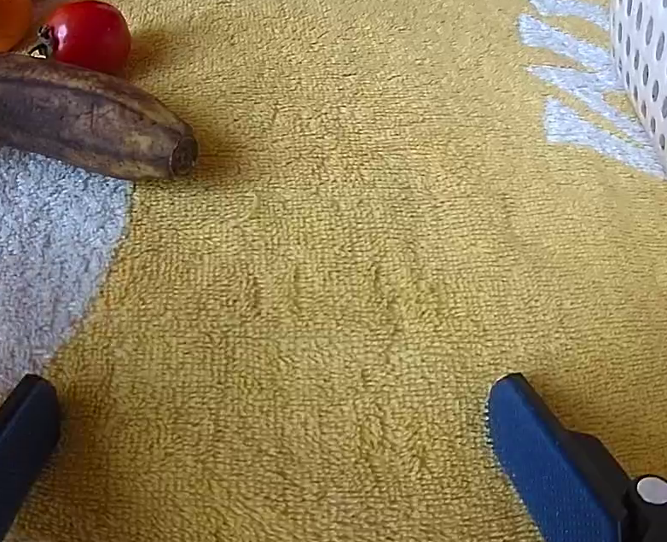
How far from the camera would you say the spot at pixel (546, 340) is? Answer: ~12.2cm
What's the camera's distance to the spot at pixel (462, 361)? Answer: ~11.8cm
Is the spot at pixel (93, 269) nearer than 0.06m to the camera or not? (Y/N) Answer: N
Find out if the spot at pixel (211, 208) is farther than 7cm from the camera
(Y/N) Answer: Y
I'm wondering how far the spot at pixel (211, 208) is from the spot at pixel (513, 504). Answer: ~10.3cm
